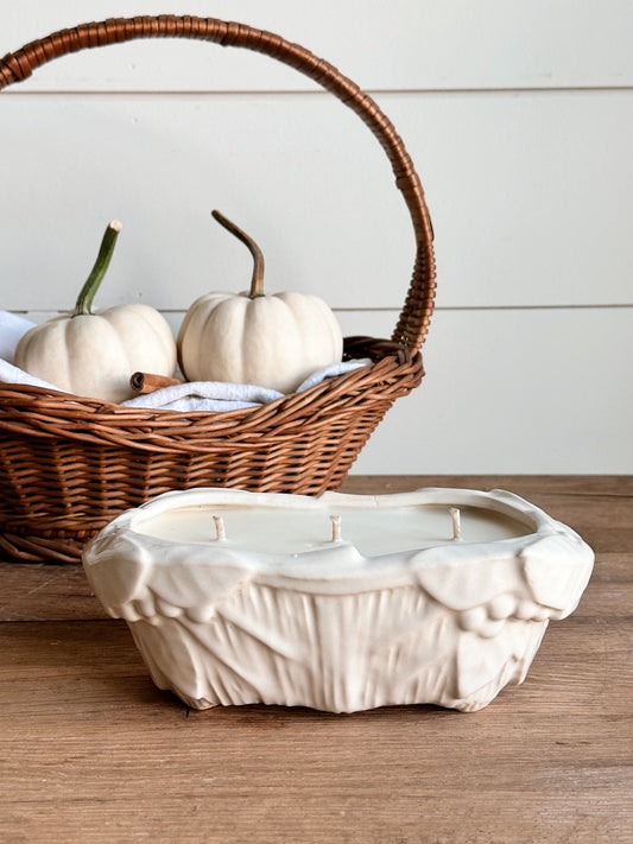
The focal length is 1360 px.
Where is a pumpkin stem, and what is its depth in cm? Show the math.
Position in the image: (97, 270)
Endpoints: (76, 316), (118, 221)
Size in the image = sqrt((118 - 76)**2 + (316 - 221)**2) = 104 px
Actual size ~ 5.6 cm
Depth = focal length * actual size / size in the image = 1360 * 5.6 / 104 = 73.2 cm
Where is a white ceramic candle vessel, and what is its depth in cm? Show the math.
Position in the image: (336, 592)
Endpoints: (94, 589), (578, 596)
Size in the image = sqrt((578 - 94)**2 + (596 - 589)**2) = 484 px
Actual size ~ 18.8 cm
Depth = focal length * actual size / size in the image = 1360 * 18.8 / 484 = 52.8 cm
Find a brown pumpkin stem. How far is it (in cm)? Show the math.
Position in the image: (252, 249)
Endpoints: (219, 211), (263, 294)
Size in the image = sqrt((263 - 219)**2 + (294 - 211)**2) = 94 px
Actual size ~ 5.2 cm
Depth = focal length * actual size / size in the image = 1360 * 5.2 / 94 = 75.2 cm
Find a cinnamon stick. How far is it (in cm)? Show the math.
Position in the image: (151, 382)
Endpoints: (130, 384), (183, 381)
Size in the image = sqrt((183 - 130)**2 + (384 - 381)**2) = 53 px
Actual size ~ 2.7 cm
Depth = focal length * actual size / size in the image = 1360 * 2.7 / 53 = 69.3 cm
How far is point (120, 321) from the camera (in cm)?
70.4
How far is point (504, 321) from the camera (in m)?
0.943
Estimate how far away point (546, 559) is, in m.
0.518
